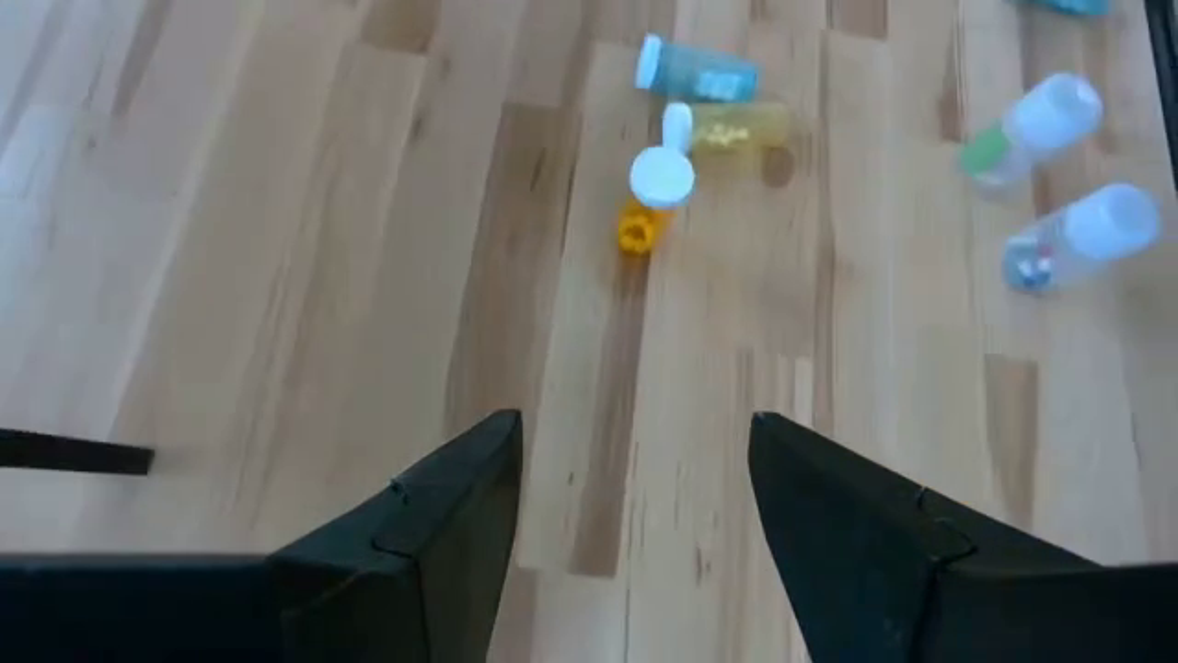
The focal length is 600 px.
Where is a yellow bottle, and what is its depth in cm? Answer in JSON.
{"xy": [659, 172], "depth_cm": 24.5}
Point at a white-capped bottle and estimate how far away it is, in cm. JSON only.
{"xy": [1107, 227], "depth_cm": 26.9}
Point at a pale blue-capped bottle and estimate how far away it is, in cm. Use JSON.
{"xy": [692, 74], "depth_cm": 31.6}
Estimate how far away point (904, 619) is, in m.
0.065
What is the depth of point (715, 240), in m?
0.307
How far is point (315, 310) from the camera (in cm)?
27.2
